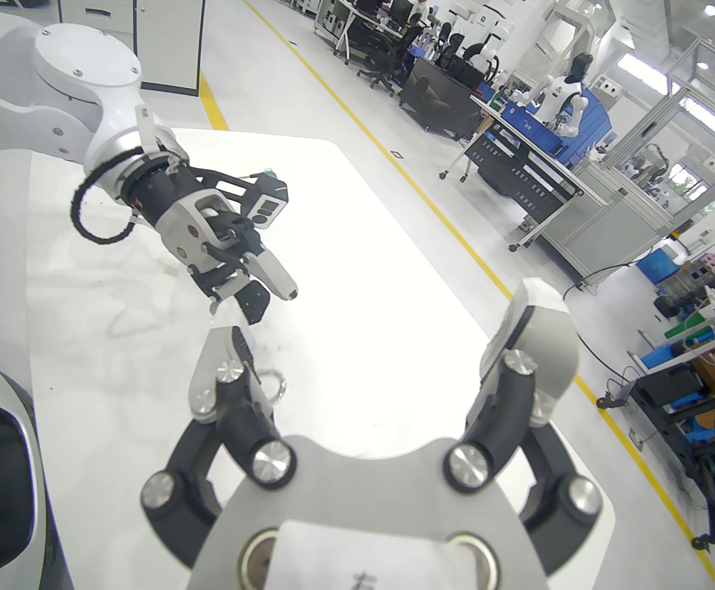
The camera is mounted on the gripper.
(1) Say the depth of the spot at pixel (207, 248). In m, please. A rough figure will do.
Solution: Close to 0.22 meters.
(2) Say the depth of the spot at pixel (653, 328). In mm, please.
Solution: Roughly 2816 millimeters.
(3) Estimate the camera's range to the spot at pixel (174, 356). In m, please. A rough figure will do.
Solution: The spot at pixel (174, 356) sits about 0.29 meters away.
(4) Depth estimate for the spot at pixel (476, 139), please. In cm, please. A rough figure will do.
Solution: Maybe 270 centimeters.
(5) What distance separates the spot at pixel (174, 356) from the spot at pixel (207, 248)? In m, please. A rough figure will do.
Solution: ~0.15 meters
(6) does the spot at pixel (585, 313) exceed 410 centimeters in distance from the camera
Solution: No.
